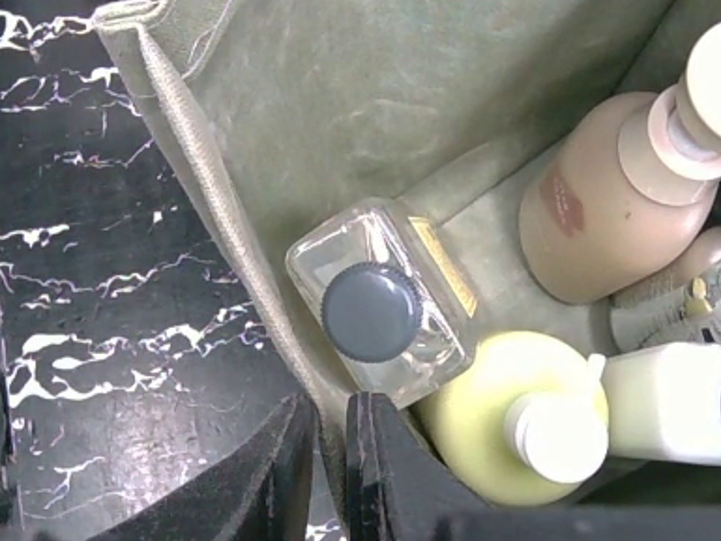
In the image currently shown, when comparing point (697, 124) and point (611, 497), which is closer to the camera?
point (697, 124)

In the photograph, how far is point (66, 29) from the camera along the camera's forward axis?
0.466 m

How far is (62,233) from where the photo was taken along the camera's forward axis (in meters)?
0.438

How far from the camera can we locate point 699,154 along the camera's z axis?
0.911 ft

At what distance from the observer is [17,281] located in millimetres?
431

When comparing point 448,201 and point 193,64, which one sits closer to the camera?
point 193,64

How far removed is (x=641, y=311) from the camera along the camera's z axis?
39.0 cm

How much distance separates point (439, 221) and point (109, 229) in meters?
0.195

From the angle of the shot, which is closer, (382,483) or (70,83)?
(382,483)

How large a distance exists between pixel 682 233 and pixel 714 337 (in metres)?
0.051

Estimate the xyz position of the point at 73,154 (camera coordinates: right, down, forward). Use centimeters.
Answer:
(-17.2, -6.9, 44.9)

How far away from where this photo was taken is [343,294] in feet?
0.753

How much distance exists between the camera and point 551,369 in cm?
30.4

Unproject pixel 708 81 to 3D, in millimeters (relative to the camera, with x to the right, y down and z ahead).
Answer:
(118, -64, 251)

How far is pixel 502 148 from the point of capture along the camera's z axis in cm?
42.2

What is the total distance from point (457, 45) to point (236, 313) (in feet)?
0.711

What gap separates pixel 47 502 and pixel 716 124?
37.8cm

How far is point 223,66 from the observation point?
0.196 metres

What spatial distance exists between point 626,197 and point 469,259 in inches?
5.41

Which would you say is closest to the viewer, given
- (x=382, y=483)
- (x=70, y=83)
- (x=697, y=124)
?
(x=382, y=483)

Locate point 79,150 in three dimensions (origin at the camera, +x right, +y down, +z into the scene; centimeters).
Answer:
(-16.9, -7.1, 44.9)

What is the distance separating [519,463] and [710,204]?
144 mm

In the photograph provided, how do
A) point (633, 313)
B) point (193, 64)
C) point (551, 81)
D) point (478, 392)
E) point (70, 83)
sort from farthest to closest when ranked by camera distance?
point (70, 83), point (633, 313), point (551, 81), point (478, 392), point (193, 64)
